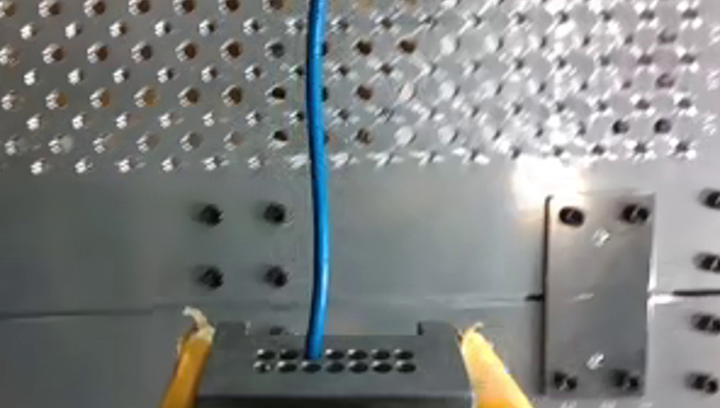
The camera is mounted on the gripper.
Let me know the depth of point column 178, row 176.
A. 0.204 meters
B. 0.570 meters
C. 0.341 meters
C. 0.341 meters
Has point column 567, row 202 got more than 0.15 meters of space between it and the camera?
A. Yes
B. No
A. Yes
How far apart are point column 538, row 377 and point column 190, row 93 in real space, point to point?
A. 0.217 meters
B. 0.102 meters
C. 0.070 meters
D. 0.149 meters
A. 0.217 meters
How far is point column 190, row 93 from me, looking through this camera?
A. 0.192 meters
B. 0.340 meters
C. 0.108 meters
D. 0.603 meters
B. 0.340 meters
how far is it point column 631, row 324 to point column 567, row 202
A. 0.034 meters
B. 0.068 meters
B. 0.068 meters
